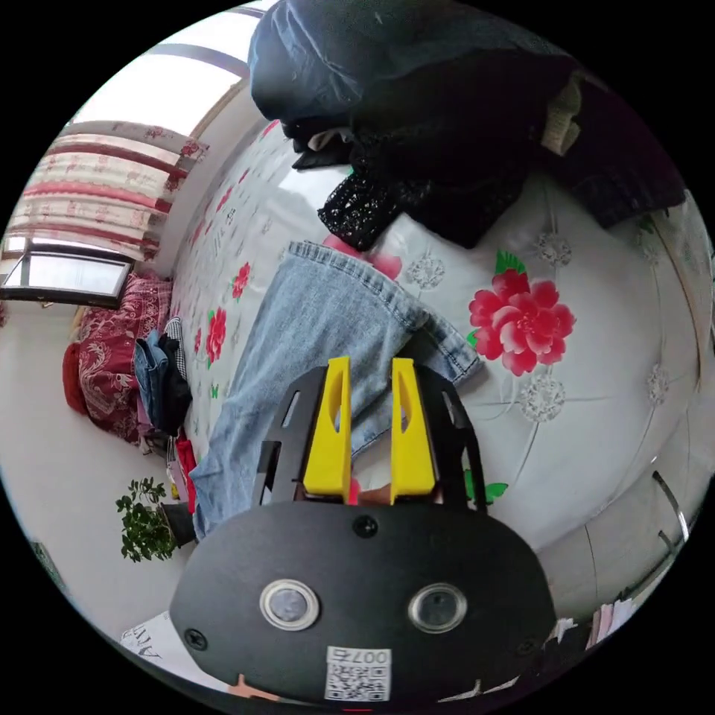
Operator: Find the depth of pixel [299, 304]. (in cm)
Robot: Roughly 26.0 cm
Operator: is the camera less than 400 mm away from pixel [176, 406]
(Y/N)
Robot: N
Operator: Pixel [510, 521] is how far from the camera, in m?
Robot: Roughly 0.128 m
